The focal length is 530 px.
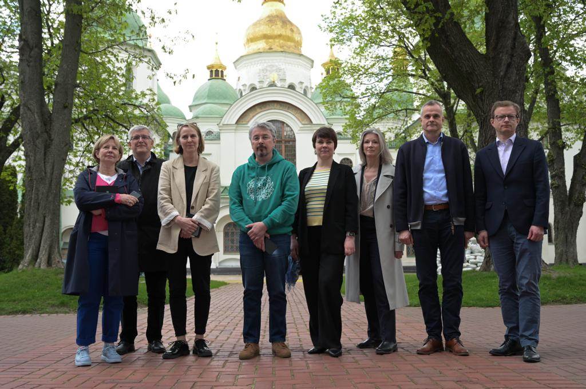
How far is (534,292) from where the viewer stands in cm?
477

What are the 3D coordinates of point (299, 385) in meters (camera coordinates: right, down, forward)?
(0.05, 1.34, 3.72)

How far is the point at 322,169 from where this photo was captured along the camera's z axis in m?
5.30

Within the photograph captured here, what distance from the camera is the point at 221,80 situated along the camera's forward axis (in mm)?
50344

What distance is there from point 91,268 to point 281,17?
1760 inches

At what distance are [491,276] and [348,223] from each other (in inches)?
311

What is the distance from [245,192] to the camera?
5113 mm

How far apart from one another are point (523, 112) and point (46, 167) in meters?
10.2

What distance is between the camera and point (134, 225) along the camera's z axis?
495 cm

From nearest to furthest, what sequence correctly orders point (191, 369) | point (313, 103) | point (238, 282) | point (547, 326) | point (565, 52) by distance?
1. point (191, 369)
2. point (547, 326)
3. point (565, 52)
4. point (238, 282)
5. point (313, 103)

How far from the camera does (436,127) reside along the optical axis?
515 cm

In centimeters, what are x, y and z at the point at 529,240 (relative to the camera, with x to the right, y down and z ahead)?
(214, 42, 481)

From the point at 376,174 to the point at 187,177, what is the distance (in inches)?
74.2

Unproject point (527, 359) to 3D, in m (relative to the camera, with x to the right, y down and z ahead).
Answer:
(1.97, 1.38, 4.45)

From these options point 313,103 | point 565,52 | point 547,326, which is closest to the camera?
point 547,326

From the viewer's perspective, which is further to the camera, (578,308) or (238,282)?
(238,282)

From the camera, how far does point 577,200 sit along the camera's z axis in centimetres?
1611

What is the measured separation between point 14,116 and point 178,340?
13.9m

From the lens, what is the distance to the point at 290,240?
16.9 feet

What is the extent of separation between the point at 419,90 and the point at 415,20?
44.6ft

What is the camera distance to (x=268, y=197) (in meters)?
5.00

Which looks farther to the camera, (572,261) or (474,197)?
(572,261)

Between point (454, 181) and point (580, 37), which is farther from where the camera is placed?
point (580, 37)
